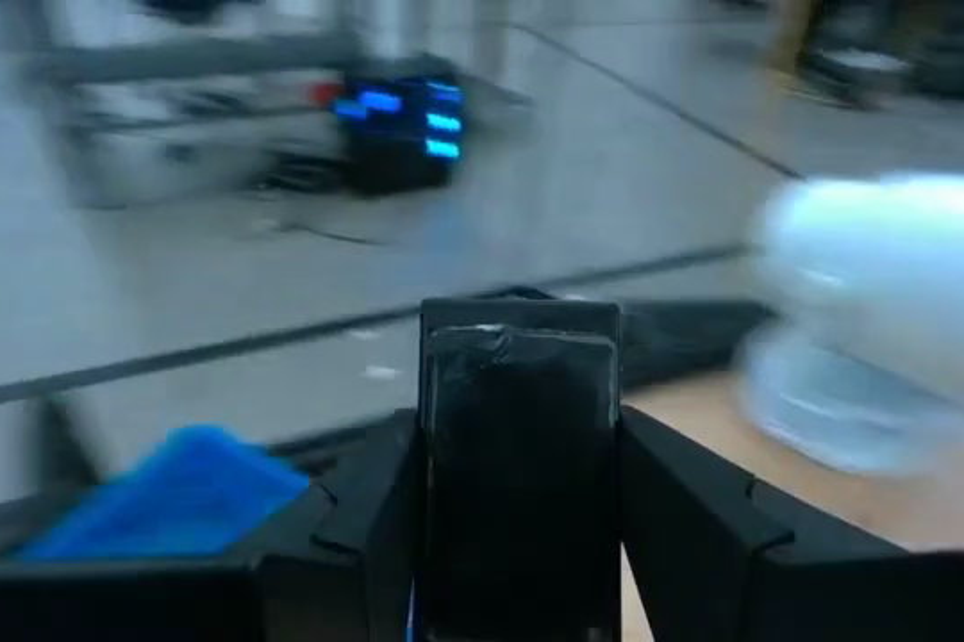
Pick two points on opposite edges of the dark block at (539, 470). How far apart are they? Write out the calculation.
Actual size ≈ 3.0 cm
Opposite edges: (426, 470), (617, 471)
Size in pixels = √((617 − 426)² + (471 − 470)²) = 191 px
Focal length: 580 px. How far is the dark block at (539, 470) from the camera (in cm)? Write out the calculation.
Distance = focal length × actual size ÷ size in pixels = 580 × 3.0 ÷ 191 = 9.1 cm
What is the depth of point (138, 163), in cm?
251.9
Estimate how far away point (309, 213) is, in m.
2.23
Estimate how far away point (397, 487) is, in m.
0.07
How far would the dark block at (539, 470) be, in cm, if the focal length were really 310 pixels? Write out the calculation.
Distance = focal length × actual size ÷ size in pixels = 310 × 3.0 ÷ 191 = 4.9 cm
